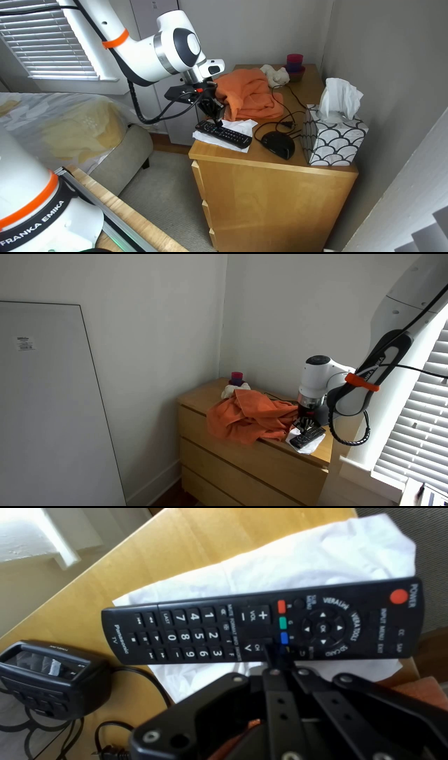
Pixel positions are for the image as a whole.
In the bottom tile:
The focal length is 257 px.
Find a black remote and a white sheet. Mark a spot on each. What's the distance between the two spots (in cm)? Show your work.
Black remote: pixel (262, 624), depth ≈ 16.6 cm
White sheet: pixel (280, 569), depth ≈ 16.7 cm
Offset in the image plane ≈ 3.7 cm
Depth offset = 16.7 - 16.6 = 0.1 cm
Total distance = √(offset in the image plane² + depth offset²) = √(3.7² + 0.1²) = 3.7 cm
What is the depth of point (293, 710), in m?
0.092
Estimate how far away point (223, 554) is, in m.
0.175
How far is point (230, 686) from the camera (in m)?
0.114
